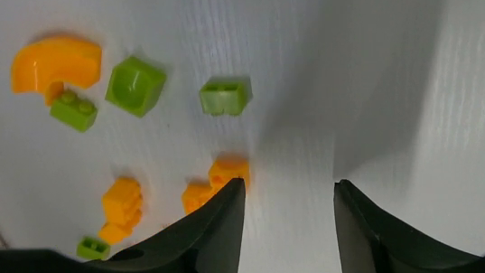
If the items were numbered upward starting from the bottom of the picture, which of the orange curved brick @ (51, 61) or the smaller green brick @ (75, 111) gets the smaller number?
the smaller green brick
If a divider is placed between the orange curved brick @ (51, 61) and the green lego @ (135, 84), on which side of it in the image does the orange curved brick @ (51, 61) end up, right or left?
left
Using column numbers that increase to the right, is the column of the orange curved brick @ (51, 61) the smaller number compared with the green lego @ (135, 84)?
yes
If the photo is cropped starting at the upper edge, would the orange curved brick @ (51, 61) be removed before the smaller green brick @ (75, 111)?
yes
